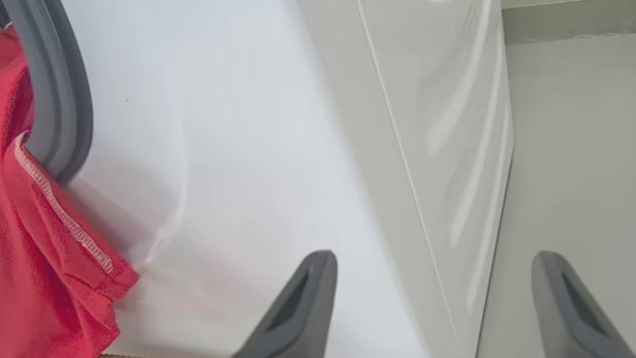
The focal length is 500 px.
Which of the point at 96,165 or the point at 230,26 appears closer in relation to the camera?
the point at 230,26

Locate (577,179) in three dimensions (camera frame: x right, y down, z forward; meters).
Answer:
(0.313, 0.001, 0.540)

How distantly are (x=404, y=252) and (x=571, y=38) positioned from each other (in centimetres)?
67.2

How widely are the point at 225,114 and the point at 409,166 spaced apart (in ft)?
0.34

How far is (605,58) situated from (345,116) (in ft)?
2.20

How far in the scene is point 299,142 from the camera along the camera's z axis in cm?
21.6

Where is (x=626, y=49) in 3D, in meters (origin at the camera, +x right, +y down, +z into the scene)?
(0.487, -0.207, 0.692)

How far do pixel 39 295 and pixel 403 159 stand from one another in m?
0.28

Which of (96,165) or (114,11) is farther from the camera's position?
(96,165)

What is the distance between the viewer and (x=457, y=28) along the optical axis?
0.35 metres

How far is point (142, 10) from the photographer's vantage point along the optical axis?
21.2 centimetres

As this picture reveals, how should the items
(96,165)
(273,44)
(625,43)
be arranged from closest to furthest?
1. (273,44)
2. (96,165)
3. (625,43)

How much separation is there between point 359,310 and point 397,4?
176 millimetres

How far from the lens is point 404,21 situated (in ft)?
0.85

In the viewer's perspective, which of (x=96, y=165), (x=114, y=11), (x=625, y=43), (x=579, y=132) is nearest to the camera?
(x=114, y=11)

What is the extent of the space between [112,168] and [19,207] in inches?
3.05

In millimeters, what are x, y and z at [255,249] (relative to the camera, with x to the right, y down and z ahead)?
(-33, 40, 286)

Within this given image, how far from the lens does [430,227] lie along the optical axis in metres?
0.30

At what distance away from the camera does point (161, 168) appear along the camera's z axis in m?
0.29

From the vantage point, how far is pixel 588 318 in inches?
2.82

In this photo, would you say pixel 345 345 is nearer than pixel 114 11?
No

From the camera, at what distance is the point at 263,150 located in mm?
228

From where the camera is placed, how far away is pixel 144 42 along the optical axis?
0.23 meters
